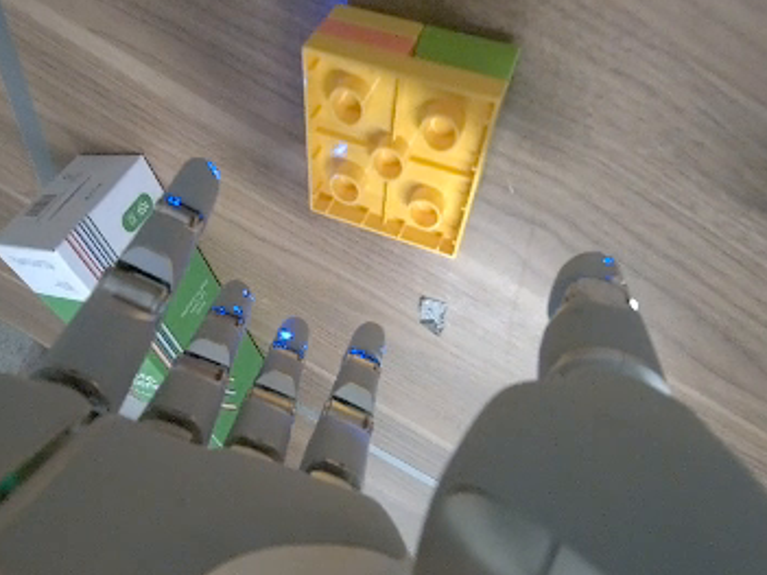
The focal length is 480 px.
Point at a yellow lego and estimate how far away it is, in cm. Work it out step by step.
Pixel: (403, 79)
Edge pixels: (306, 98), (486, 152)
Size in the image = sqrt((486 - 306)^2 + (152 - 98)^2) = 188 px
True size: about 6.2 cm
Depth = focal length * true size / size in the image = 480 * 6.2 / 188 = 15.8 cm
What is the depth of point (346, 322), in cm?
31.5
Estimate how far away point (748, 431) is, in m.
0.240
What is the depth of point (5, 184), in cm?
36.8
